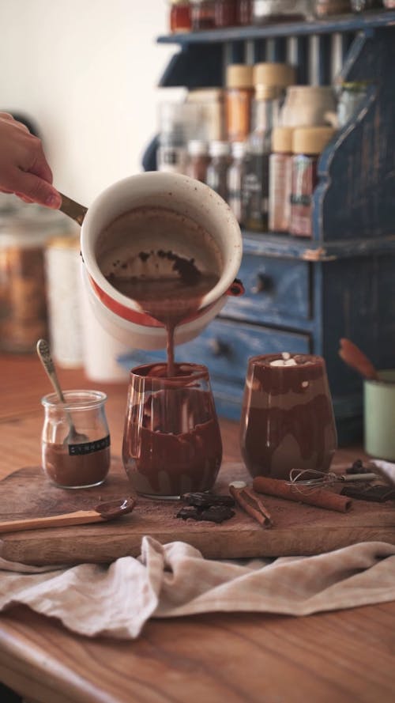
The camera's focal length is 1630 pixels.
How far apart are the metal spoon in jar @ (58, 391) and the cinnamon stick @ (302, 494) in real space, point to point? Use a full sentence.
The estimated distance from the cinnamon stick @ (302, 494) to the metal spoon in jar @ (58, 391) is 0.23 m.
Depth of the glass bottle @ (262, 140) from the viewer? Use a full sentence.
The range from the camera to the glass bottle @ (262, 140) is 1.66 m.
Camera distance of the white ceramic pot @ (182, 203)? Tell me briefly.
The depth of the white ceramic pot @ (182, 203) is 1.37 m.
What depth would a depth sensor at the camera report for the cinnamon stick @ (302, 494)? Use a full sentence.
The camera is separated from the cinnamon stick @ (302, 494) by 1.32 m.
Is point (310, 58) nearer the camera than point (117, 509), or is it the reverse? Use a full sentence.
In the depth comparison of point (310, 58) and point (117, 509), the closer one is point (117, 509).
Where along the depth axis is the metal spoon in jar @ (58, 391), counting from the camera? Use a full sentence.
In this image, the depth of the metal spoon in jar @ (58, 391) is roughly 1.40 m.
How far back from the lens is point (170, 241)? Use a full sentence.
The distance from the camera to point (170, 241) comes out to 1.38 m.
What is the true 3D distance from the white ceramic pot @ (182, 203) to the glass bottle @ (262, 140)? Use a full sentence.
The white ceramic pot @ (182, 203) and the glass bottle @ (262, 140) sit about 0.31 m from each other.
